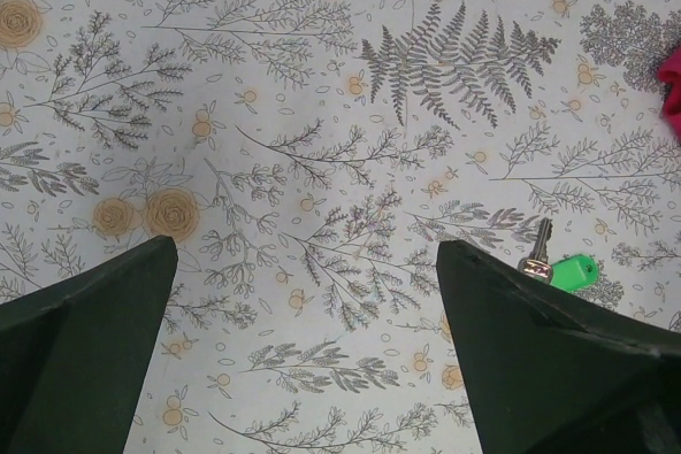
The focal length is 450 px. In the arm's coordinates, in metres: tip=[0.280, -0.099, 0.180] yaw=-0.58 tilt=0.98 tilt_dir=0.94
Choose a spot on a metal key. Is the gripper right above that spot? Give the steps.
Metal key: pixel (534, 262)
Spot straight below the gripper: (289, 244)
Gap right in the image ≈ 0.180 m
Gap up in the image ≈ -0.014 m
Image right, in the arm's axes = (cos(yaw), sin(yaw)) = (cos(-0.58), sin(-0.58)) = (0.836, -0.548)
Image up, in the arm's axes = (-sin(yaw), cos(yaw)) = (0.548, 0.836)
Move = gap right × image right + gap up × image up = 0.180 × (0.836, -0.548) + (-0.014) × (0.548, 0.836) = (0.143, -0.110) m
Target = tip + move = (0.280, -0.099) + (0.143, -0.110) = (0.423, -0.209) m
Length of the move = √(0.143² + (-0.110)²) = 0.180 m
Lined up (within 0.02 m)? 0.180 ≥ 0.02, so no
